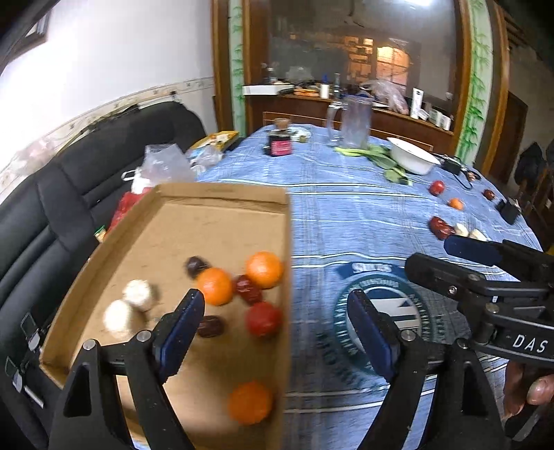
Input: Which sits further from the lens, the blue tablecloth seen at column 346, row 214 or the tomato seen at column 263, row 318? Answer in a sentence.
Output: It's the blue tablecloth.
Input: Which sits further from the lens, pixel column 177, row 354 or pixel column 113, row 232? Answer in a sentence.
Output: It's pixel column 113, row 232.
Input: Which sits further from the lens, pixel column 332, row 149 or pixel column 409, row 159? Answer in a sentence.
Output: It's pixel column 332, row 149.
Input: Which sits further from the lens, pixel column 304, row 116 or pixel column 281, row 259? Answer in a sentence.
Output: It's pixel column 304, row 116.
